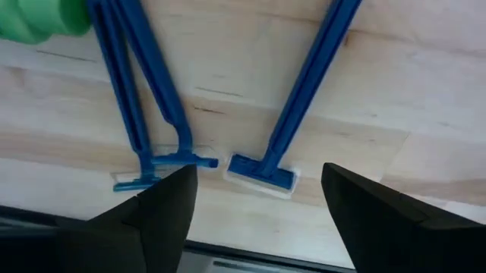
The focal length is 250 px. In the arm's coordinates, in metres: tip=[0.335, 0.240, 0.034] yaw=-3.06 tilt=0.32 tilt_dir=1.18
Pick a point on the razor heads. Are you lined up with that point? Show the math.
Razor heads: pixel (261, 174)
Spot straight below the gripper: (269, 137)
Error right in the picture ≈ -0.003 m
Error up in the picture ≈ -0.026 m
Picture right, in the arm's axes = (cos(yaw), sin(yaw)) = (cos(-3.06), sin(-3.06)) = (-0.997, -0.082)
Picture up, in the arm's axes = (-sin(yaw), cos(yaw)) = (0.082, -0.997)
Move = error right * picture right + error up * picture up = -0.003 * (-0.997, -0.082) + (-0.026) * (0.082, -0.997) = (0.001, 0.026) m
Goal = tip + move = (0.335, 0.240) + (0.001, 0.026) = (0.336, 0.266) m
Length of the move = sqrt(0.001^2 + 0.026^2) = 0.026 m
Lined up (within 0.02 m)? 0.026 >= 0.02, so no
